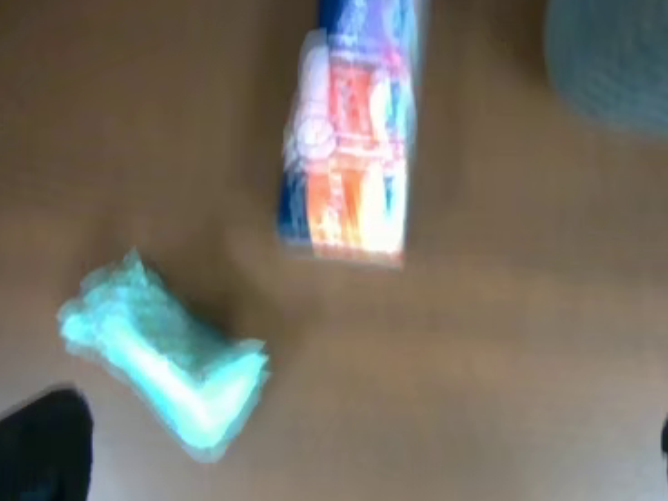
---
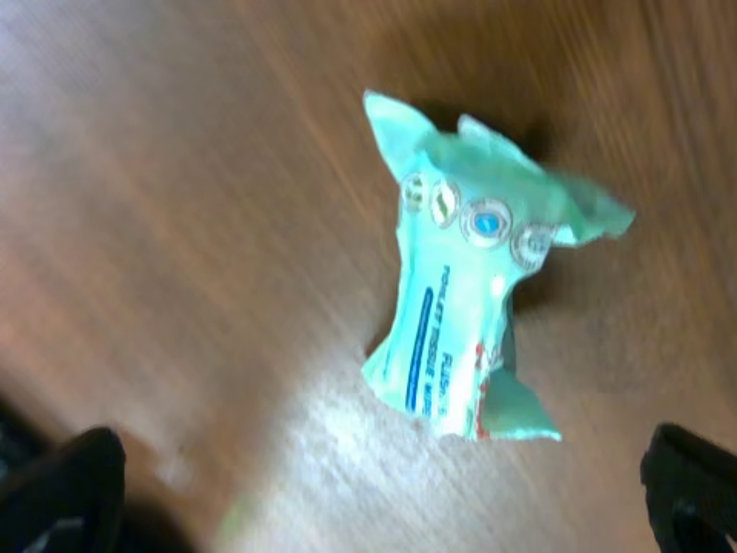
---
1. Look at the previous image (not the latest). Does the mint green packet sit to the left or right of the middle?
left
